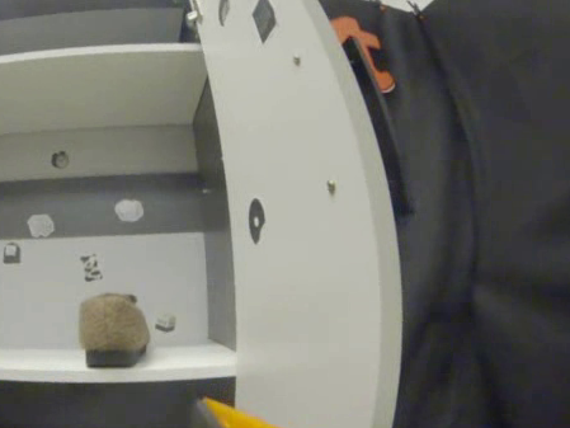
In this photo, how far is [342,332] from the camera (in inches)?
8.74

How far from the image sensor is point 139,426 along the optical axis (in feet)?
1.908

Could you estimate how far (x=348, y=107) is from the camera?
21.6cm

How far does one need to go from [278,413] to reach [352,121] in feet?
0.778

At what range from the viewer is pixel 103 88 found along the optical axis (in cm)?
55.2

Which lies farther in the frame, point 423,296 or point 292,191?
point 423,296

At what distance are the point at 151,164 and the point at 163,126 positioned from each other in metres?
0.091

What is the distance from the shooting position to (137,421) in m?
0.583

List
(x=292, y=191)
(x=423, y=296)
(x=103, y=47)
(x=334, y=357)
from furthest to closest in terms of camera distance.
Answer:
(x=423, y=296), (x=103, y=47), (x=292, y=191), (x=334, y=357)

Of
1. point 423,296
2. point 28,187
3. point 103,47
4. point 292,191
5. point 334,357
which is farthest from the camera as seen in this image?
point 423,296

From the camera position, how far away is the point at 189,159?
2.382 ft

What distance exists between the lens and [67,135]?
2.162 feet

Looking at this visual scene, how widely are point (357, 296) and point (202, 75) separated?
48.5 centimetres

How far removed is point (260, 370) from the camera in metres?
0.335

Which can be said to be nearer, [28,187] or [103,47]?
[103,47]

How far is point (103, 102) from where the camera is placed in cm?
59.4

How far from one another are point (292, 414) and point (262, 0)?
1.148 ft

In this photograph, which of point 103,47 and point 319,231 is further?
point 103,47

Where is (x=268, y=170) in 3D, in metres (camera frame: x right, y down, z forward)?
(-0.012, -0.039, 0.333)

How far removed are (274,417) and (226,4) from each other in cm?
43.3

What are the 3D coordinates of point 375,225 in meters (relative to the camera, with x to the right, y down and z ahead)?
(0.046, 0.005, 0.200)

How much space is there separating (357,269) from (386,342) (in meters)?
0.045

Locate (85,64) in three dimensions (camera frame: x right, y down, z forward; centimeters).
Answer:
(-25.1, -24.3, 48.0)
